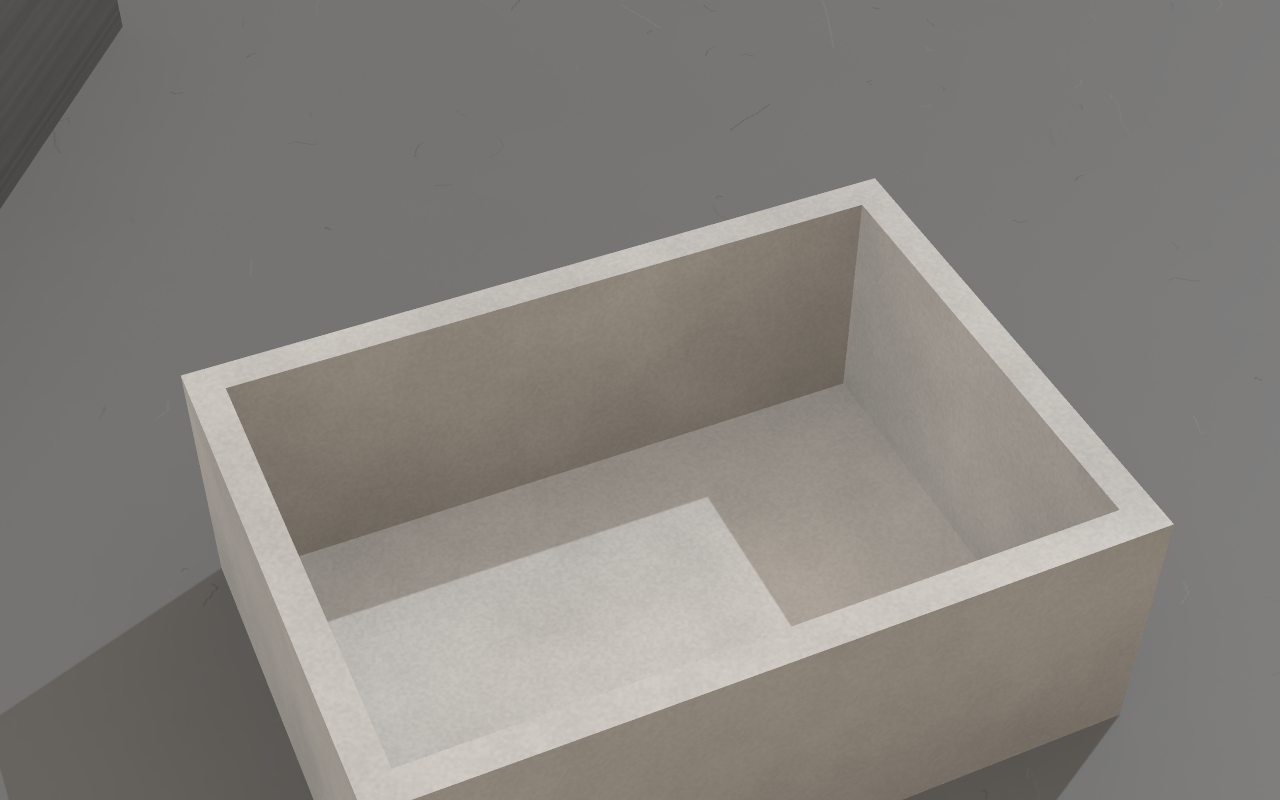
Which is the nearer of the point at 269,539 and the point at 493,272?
the point at 269,539

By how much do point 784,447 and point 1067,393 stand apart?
57 mm

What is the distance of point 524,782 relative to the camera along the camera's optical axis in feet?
0.861

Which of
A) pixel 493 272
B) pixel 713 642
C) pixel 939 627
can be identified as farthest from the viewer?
pixel 493 272

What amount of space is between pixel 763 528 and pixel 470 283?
87mm

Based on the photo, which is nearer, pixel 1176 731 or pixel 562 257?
pixel 1176 731

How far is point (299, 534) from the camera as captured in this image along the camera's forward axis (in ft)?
1.103

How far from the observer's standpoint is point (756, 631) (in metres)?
0.329

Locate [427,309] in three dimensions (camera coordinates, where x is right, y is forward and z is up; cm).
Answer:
(-3.4, 32.2, 1.5)

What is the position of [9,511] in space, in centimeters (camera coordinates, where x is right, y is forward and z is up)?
(-11.0, 35.1, -2.0)

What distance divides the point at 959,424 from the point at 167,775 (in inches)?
5.47

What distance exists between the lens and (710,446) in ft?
1.178

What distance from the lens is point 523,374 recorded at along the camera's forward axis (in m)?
0.334

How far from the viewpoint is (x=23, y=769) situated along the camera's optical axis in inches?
12.28

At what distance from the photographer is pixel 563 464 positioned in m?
0.353

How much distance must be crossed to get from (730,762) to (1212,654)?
0.095 meters

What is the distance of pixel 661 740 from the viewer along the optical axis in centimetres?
27.0
